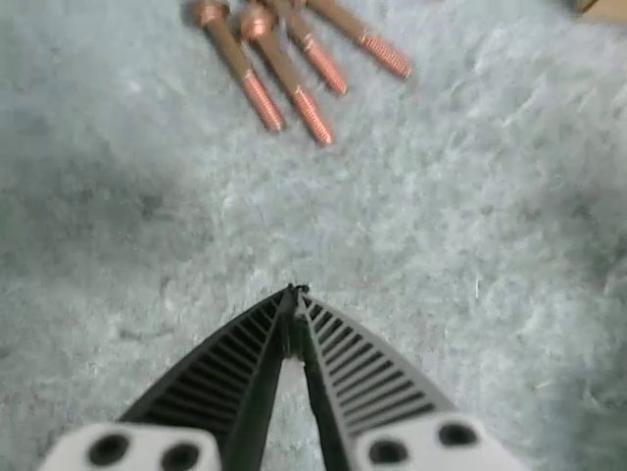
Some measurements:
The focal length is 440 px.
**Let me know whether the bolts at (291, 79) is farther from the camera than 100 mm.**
yes

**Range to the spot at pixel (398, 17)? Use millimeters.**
around 219 mm

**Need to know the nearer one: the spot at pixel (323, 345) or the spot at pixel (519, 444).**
the spot at pixel (323, 345)

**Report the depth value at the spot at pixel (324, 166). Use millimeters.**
around 212 mm

